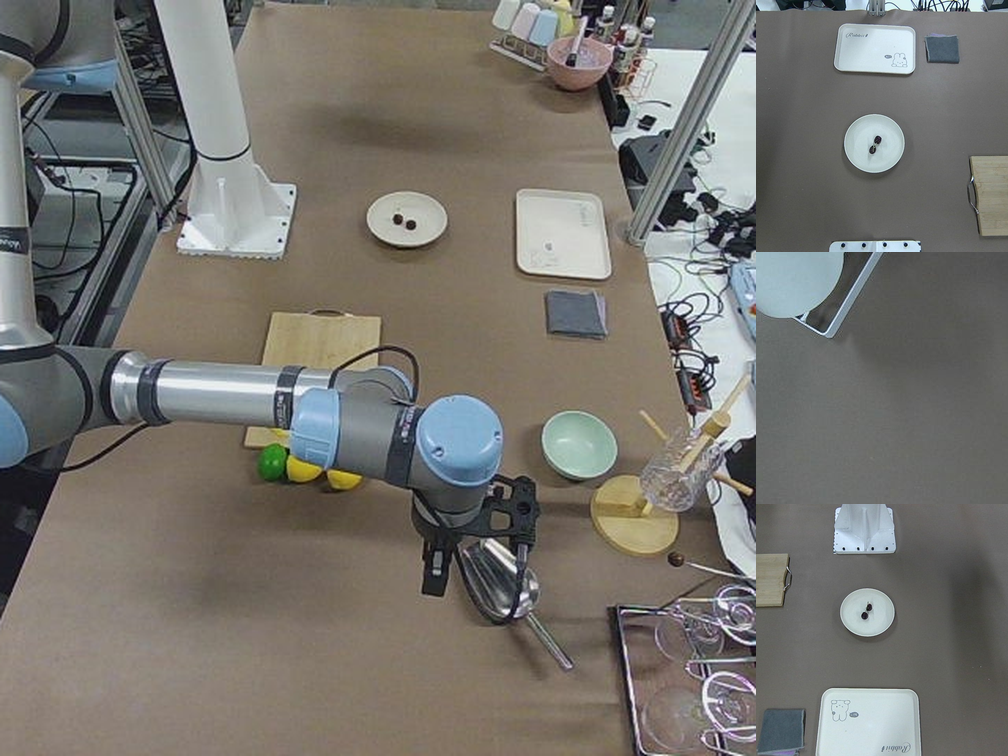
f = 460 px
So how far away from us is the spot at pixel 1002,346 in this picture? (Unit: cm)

36.2

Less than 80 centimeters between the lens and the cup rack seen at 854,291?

Yes.

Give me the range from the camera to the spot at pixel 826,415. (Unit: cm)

39.7

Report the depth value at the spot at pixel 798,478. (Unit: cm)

39.7

